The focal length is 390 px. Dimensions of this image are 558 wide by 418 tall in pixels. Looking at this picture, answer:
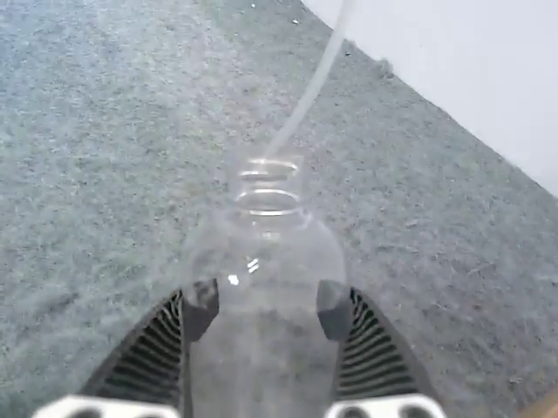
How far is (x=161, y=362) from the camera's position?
0.088 meters

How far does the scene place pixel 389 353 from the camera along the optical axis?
0.303 feet

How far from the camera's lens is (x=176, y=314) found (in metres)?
0.105

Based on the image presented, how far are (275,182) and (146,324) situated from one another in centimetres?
19.5

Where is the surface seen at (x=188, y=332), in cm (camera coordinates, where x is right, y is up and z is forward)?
(-2.5, -3.2, 10.2)

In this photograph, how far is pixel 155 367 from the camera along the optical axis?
0.086 meters

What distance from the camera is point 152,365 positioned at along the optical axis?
8.6 cm

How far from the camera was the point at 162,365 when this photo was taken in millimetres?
87

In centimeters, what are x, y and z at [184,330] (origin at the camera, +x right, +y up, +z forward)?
(-2.6, -3.1, 10.2)

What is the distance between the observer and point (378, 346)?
0.096 m

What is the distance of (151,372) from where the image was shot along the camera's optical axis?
3.32 inches
